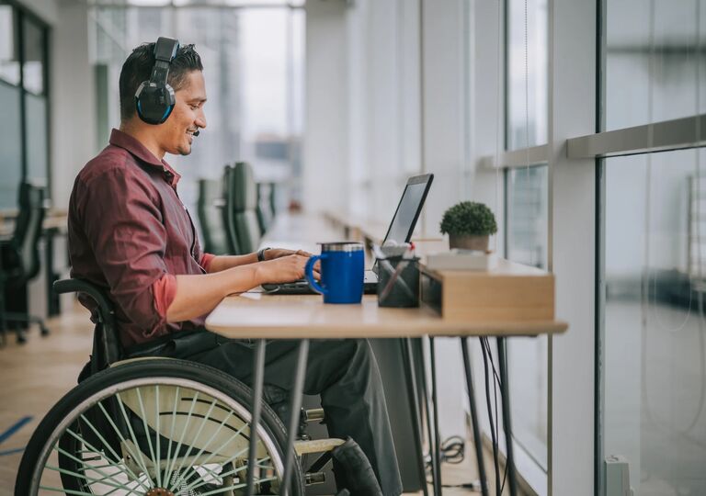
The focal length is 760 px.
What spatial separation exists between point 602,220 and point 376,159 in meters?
3.77

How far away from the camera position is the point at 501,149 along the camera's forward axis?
2932mm

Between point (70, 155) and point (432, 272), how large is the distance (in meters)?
8.28

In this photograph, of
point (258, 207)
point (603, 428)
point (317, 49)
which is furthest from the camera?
point (317, 49)

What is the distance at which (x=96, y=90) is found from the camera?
9.06 metres

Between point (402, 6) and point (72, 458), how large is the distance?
3519mm

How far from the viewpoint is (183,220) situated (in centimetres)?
188

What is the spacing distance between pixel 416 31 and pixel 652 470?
2409mm

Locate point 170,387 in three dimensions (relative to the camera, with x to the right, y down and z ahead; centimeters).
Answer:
(-37, 28, 154)

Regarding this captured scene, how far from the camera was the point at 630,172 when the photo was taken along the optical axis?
5.83 ft

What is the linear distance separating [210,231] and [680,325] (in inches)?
144

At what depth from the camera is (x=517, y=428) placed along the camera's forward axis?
3.03 metres

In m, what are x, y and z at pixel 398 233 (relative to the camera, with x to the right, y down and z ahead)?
(0.11, -0.04, 1.88)

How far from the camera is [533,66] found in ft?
9.87

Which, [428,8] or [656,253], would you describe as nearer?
[656,253]

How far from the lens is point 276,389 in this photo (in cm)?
164

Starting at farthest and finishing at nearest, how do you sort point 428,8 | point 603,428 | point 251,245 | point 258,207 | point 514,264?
point 258,207 > point 251,245 > point 428,8 > point 603,428 > point 514,264

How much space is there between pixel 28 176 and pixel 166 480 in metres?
7.25

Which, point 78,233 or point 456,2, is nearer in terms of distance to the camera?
point 78,233

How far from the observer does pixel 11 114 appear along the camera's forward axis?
7453 mm

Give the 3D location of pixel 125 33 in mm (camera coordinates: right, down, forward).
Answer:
(-2835, -2675, 9469)

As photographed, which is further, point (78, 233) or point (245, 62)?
point (245, 62)

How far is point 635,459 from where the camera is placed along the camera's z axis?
1826 millimetres
